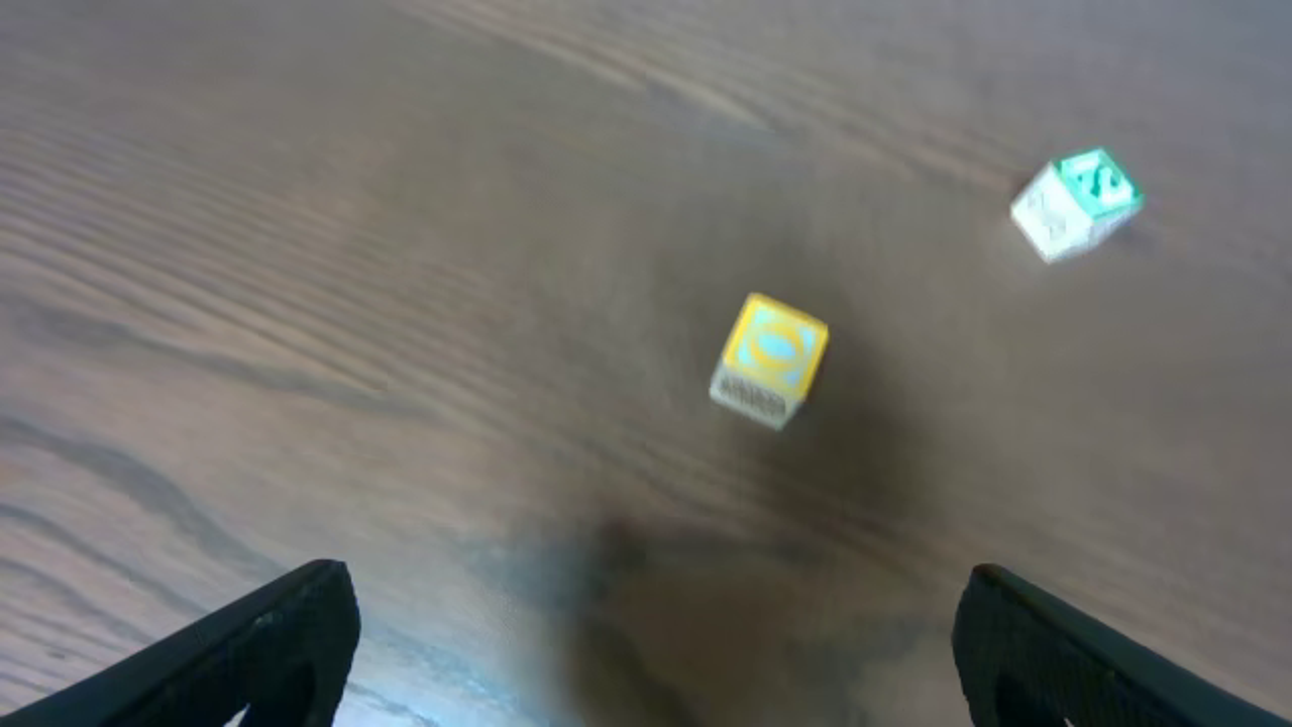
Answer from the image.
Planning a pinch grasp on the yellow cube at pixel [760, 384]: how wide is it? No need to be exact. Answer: 3 cm.
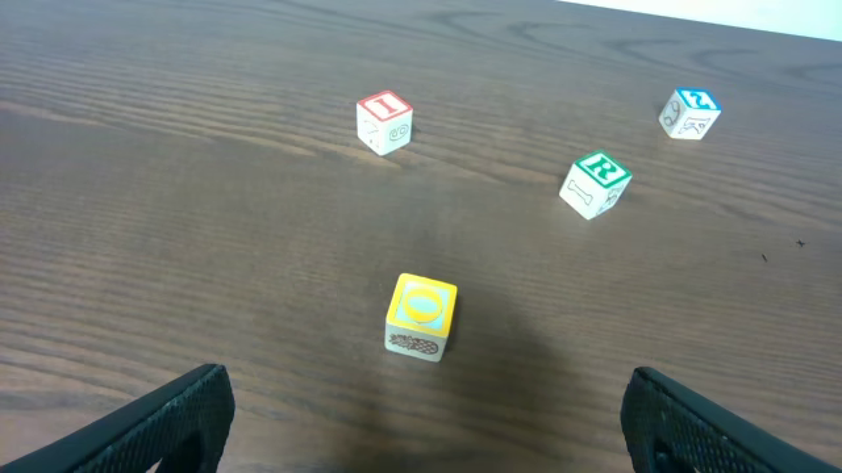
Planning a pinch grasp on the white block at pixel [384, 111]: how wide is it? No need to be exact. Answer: 4 cm.
